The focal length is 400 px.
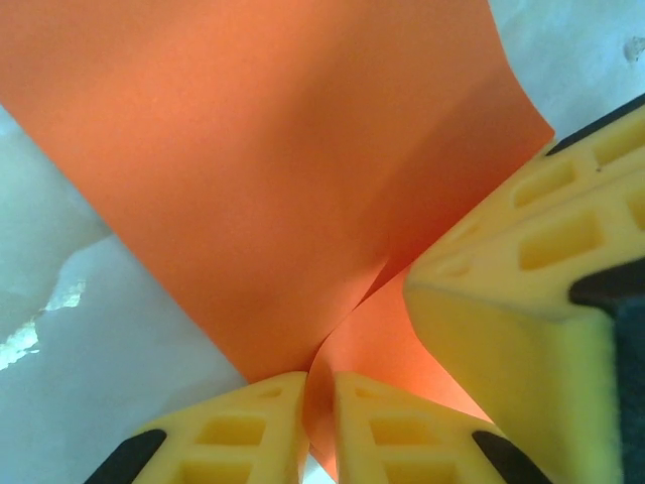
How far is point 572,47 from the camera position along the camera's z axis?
10.3 cm

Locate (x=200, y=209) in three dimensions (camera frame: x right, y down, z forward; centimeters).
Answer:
(-2.3, -0.7, 7.9)

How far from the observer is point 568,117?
0.350 feet

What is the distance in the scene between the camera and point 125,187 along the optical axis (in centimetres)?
7.4

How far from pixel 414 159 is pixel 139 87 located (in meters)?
0.060

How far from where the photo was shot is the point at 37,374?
7.4 centimetres

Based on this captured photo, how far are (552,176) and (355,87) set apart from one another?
4.3cm

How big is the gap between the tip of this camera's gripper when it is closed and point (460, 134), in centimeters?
7.0

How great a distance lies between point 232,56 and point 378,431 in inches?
2.94

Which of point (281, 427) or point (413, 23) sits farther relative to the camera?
point (413, 23)

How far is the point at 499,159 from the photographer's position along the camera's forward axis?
0.330 ft

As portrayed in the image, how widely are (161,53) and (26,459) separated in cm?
8.1

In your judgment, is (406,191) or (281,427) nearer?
(281,427)

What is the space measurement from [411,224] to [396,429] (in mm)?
46

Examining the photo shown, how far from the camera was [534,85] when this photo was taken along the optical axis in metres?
0.101

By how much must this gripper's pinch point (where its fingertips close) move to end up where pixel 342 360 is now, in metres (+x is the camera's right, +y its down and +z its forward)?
(0.005, -0.007, 0.000)

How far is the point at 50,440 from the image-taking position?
76 millimetres

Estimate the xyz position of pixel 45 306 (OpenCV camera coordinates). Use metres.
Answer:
(-0.050, 0.011, 0.073)

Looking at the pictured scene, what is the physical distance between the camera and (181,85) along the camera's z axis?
7.4cm

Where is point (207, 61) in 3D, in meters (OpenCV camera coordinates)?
(-0.021, -0.035, 0.075)

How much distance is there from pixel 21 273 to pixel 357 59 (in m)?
0.078

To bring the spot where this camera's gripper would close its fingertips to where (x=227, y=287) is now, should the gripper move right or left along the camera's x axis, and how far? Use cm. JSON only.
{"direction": "left", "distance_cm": 1.9}

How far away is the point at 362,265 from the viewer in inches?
3.64
